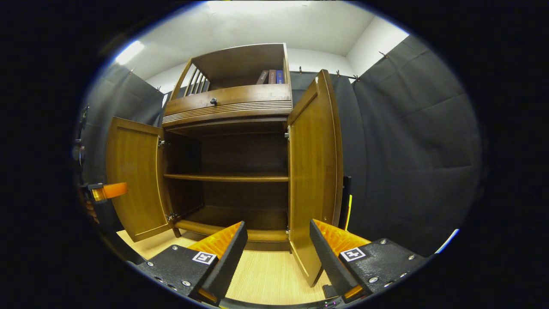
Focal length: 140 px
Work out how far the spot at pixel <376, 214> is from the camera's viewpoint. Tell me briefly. 781 mm from the camera.
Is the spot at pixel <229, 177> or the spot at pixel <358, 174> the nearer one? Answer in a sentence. The spot at pixel <229, 177> is the nearer one.
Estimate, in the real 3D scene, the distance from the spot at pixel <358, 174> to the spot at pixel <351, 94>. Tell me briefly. 832 mm
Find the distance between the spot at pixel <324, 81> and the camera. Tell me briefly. About 172 mm from the camera.
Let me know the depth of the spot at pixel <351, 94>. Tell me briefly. Roughly 1012 mm.
